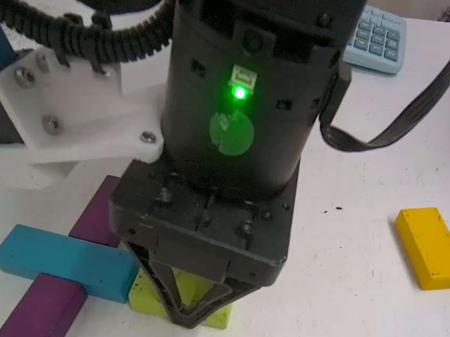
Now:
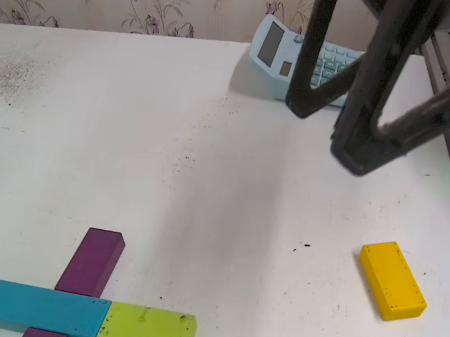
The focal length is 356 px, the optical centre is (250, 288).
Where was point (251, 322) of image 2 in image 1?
[279, 283]
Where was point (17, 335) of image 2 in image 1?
[27, 281]
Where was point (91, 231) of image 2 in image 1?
[109, 179]
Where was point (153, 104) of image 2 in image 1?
hidden
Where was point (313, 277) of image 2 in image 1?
[345, 241]
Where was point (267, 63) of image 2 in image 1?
hidden
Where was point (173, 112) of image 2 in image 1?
hidden
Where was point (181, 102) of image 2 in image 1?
hidden
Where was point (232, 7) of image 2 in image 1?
out of view
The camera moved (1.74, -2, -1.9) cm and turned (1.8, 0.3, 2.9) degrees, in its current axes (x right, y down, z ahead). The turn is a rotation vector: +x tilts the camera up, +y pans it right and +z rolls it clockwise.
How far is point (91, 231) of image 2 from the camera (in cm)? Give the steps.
In image 1: (109, 179)
Lens distortion: small, but non-square pixels can throw off triangulation
Depth by eye ≈ 28.9 cm
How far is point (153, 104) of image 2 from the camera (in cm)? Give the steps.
In image 1: hidden, so can't triangulate
Depth by eye ≈ 42.2 cm
